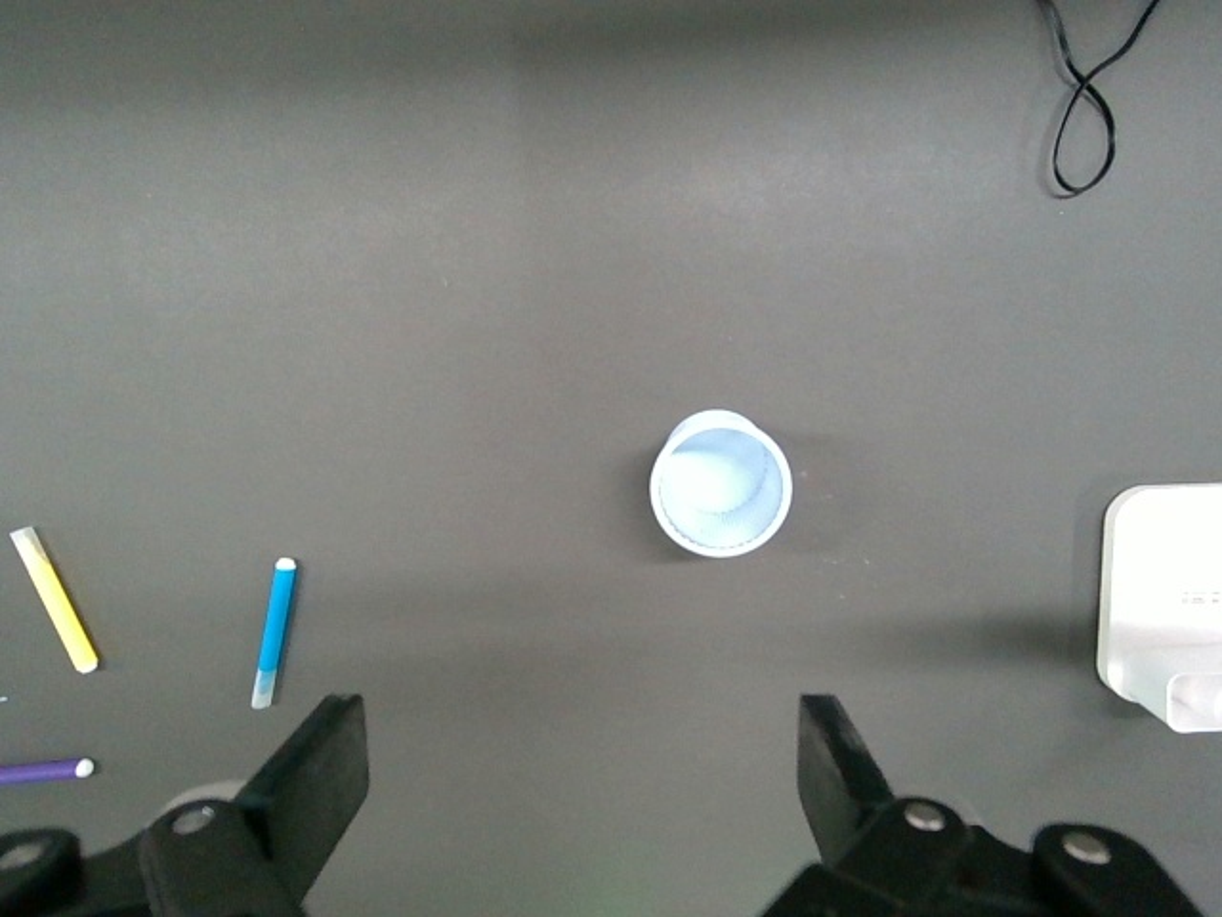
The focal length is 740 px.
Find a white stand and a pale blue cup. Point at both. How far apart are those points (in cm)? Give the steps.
White stand: pixel (1165, 602), depth ≈ 55.2 cm
Pale blue cup: pixel (720, 482), depth ≈ 55.1 cm
Difference in the image plane ≈ 34.9 cm
Depth difference = 55.2 − 55.1 = 0.1 cm
Total distance = √(difference in the image plane² + depth difference²) = √(34.9² + 0.1²) = 34.9 cm
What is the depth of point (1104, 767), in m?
0.590
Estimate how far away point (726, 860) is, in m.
0.626
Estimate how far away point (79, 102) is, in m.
0.550
